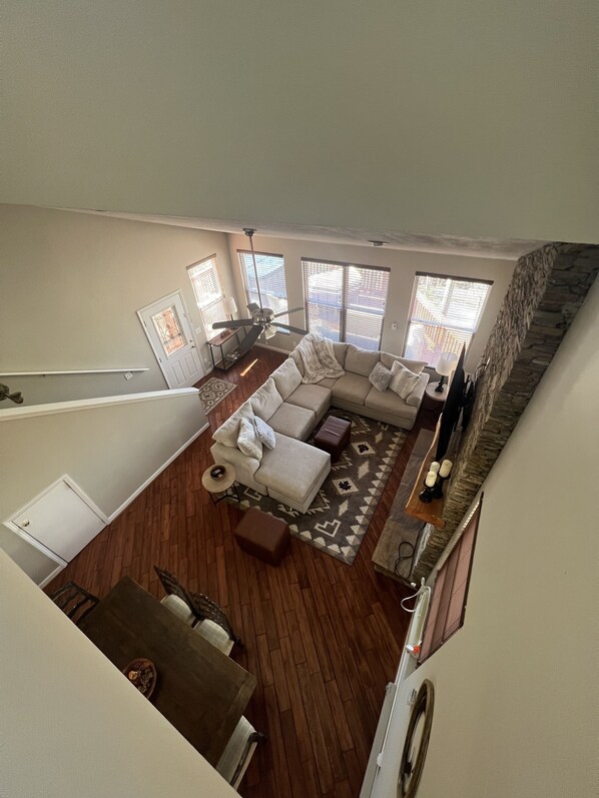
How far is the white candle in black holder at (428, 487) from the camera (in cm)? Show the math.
Endpoints: (432, 471), (425, 503)
Physical span ≈ 28.0 cm
Span in the image = √((432 - 425)² + (503 - 471)²) = 33 px
Focal length ≈ 310 px
Distance from the camera = focal length × physical span / span in the image = 310 × 28.0 / 33 = 263.0 cm
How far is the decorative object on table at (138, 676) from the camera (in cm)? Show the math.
Endpoints: (127, 665), (154, 692)
Physical span ≈ 26.9 cm
Span in the image = √((154 - 127)² + (692 - 665)²) = 38 px
Distance from the camera = focal length × physical span / span in the image = 310 × 26.9 / 38 = 219.4 cm
